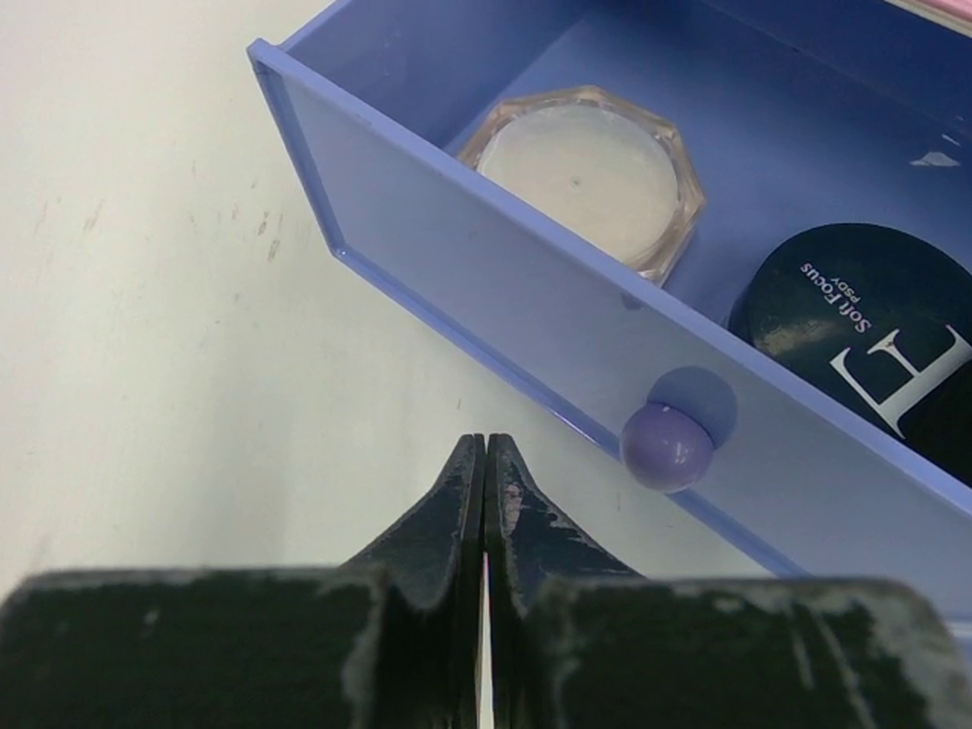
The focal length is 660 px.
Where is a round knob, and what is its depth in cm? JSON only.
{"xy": [667, 444], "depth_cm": 14.5}
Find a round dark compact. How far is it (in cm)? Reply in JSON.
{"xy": [863, 310], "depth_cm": 16.8}
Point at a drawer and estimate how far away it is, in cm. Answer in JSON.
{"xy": [819, 90], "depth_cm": 24.2}
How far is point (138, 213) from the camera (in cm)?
30.4
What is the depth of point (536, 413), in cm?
26.4
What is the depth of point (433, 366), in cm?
27.4
